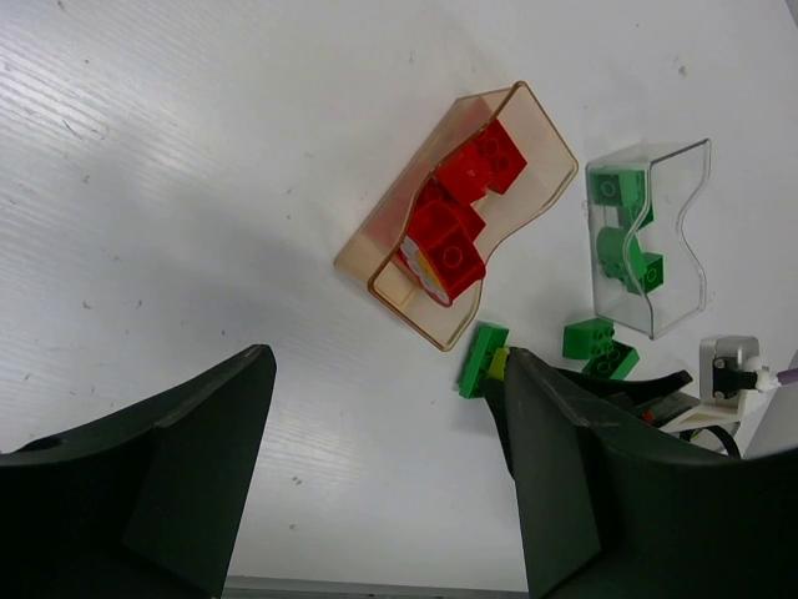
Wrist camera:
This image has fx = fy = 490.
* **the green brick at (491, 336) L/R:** right
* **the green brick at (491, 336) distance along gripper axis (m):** 0.15
